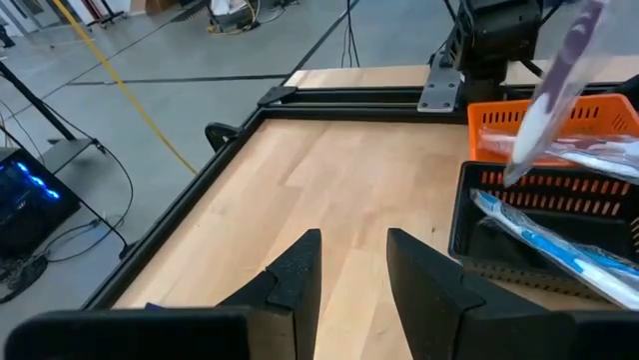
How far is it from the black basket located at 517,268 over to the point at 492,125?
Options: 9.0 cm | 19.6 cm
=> 19.6 cm
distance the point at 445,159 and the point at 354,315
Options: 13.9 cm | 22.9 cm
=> 22.9 cm
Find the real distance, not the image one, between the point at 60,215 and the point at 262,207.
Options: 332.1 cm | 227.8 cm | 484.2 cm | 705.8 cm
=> 227.8 cm
